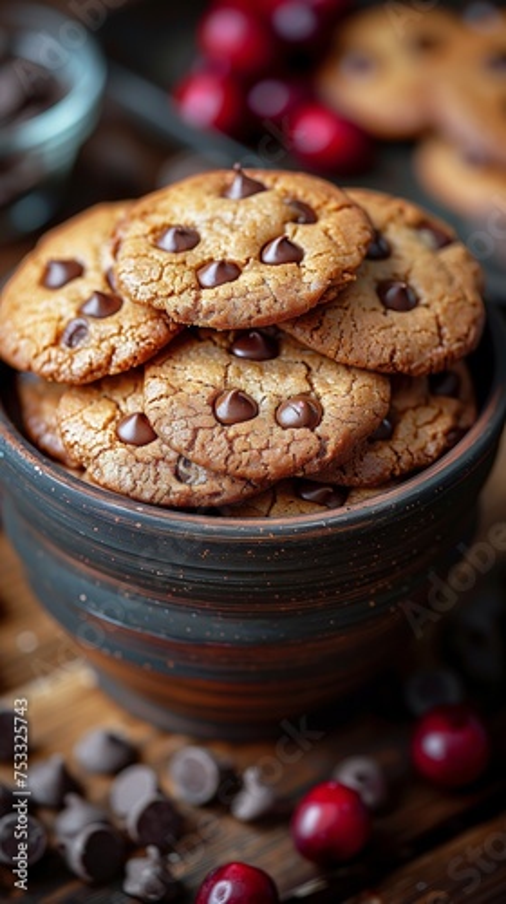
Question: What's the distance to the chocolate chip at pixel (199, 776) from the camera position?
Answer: 0.392 m.

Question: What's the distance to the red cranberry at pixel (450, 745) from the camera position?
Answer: 0.391 m.

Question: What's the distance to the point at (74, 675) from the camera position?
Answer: 0.422 m.

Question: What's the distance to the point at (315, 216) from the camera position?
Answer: 0.365 m.

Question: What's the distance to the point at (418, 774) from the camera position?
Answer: 0.400 m.

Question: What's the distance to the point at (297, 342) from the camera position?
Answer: 0.360 m.

